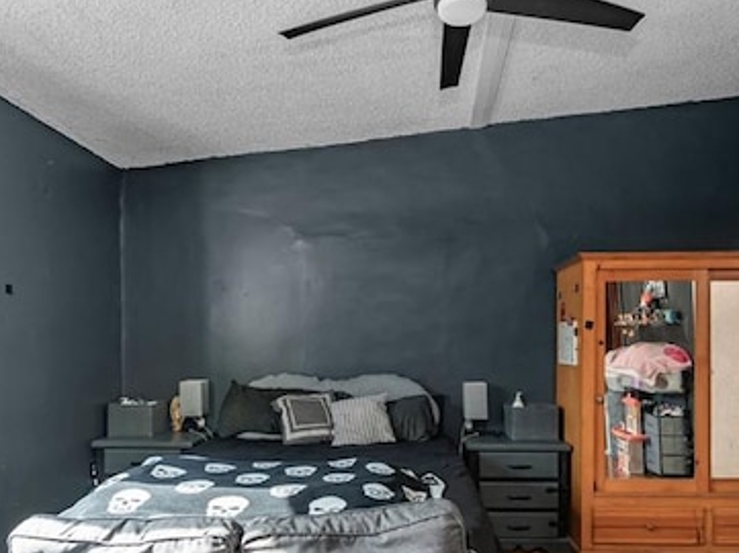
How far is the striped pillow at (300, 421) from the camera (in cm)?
402.7
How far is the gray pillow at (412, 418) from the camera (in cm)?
421.5
